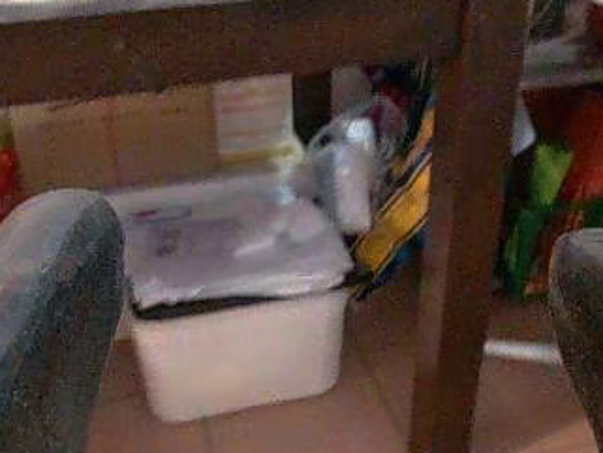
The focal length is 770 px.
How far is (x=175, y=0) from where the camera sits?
610 millimetres

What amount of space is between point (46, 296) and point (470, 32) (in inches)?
27.45

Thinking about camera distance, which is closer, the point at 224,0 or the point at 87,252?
the point at 87,252

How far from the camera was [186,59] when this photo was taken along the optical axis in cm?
66.2

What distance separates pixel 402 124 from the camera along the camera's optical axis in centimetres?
120.7

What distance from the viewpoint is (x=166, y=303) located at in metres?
1.06

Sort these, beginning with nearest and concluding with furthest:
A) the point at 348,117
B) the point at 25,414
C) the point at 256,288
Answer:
the point at 25,414, the point at 256,288, the point at 348,117

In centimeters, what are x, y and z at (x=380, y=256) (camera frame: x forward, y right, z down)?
(124.9, 12.7, 4.8)

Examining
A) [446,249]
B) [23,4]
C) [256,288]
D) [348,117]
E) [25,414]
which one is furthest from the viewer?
[348,117]

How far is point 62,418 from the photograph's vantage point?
78 mm

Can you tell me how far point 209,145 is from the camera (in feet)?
4.01

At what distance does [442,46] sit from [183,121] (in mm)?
559

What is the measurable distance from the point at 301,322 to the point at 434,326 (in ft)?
0.87

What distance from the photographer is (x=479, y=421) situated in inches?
46.62

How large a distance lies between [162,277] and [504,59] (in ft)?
1.83

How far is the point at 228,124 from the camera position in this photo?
1240 millimetres

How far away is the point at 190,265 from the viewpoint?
3.552 ft

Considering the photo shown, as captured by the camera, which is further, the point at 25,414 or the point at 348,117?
the point at 348,117

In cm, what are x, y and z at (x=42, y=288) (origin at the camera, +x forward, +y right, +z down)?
(7.4, -2.5, 0.6)

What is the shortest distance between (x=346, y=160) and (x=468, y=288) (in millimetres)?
381

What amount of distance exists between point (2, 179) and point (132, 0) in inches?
26.67

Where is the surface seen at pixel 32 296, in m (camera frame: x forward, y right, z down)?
(0.073, -0.026, 0.007)
